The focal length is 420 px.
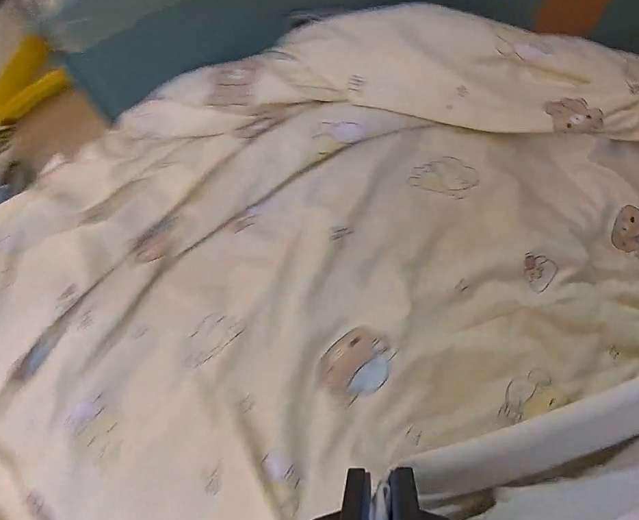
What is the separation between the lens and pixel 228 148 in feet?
1.09

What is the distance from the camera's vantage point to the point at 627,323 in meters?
0.26

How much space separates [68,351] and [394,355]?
0.848ft

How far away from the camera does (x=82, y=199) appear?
33.4 centimetres

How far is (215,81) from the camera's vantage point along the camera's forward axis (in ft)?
1.09

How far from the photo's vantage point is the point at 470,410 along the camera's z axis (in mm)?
249

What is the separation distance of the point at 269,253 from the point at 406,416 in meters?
0.15

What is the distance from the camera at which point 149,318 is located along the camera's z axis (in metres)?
0.30

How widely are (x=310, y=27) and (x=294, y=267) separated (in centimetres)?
21.5

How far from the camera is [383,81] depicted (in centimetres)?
32.6

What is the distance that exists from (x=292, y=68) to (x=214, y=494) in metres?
0.33

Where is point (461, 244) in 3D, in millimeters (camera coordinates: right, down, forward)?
(101, -13, 294)

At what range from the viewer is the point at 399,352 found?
26.8 cm

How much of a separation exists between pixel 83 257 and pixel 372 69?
27.7 centimetres

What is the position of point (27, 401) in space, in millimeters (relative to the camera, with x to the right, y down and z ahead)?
(-253, 98, 280)

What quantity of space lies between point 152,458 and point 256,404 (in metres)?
0.09

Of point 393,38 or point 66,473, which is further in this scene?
point 393,38

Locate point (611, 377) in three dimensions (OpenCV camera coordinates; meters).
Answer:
(0.209, 0.075, 0.240)

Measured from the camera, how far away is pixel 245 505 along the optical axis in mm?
234

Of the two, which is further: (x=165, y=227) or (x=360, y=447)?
(x=165, y=227)
